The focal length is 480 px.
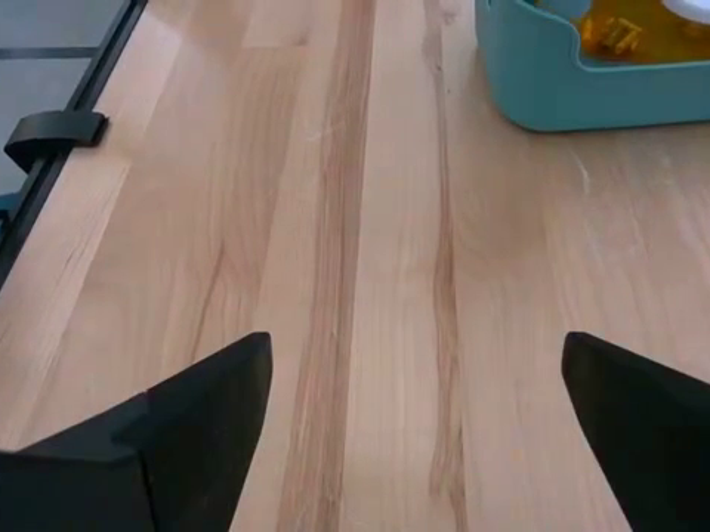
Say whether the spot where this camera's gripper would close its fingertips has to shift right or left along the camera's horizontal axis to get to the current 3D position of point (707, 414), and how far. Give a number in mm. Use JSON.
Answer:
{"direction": "right", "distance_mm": 36}

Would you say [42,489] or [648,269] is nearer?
[42,489]

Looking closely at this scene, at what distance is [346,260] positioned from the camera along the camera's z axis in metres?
0.24

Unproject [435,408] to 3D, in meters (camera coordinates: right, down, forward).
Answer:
(0.033, 0.059, 0.196)

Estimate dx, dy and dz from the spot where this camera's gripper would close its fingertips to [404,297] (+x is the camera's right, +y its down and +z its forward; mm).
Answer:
(9, -4, 116)

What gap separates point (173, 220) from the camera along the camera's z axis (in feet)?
0.86

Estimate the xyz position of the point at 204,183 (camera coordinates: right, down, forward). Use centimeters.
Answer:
(-8.5, -4.7, 27.5)

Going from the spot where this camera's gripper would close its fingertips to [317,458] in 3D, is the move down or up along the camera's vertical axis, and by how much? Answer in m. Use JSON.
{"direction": "down", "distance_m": 0.058}

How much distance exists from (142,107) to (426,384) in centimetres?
25.6

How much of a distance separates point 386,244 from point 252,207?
0.255 feet

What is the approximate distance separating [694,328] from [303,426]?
0.567 feet

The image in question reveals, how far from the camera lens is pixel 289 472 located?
0.621 ft

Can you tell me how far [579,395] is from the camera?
0.321 feet

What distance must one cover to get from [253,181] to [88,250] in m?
0.10

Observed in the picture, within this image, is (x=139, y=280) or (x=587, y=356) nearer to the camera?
(x=587, y=356)

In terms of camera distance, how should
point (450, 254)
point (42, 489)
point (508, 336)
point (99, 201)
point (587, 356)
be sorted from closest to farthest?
point (42, 489) → point (587, 356) → point (508, 336) → point (450, 254) → point (99, 201)

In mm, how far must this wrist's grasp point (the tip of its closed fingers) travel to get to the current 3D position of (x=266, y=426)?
114

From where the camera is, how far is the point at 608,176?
250 millimetres

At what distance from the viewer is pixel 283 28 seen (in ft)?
1.14

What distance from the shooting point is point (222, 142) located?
0.956ft

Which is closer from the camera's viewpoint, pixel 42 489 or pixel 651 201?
pixel 42 489

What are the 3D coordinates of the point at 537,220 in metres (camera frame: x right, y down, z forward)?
(0.092, -0.023, 0.239)

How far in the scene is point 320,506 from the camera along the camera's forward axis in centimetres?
18.2

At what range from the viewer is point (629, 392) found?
0.08 meters

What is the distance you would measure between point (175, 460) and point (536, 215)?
21.7 centimetres

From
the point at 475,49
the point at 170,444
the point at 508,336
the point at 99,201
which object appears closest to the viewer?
the point at 170,444

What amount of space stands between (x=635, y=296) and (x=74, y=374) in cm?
25.7
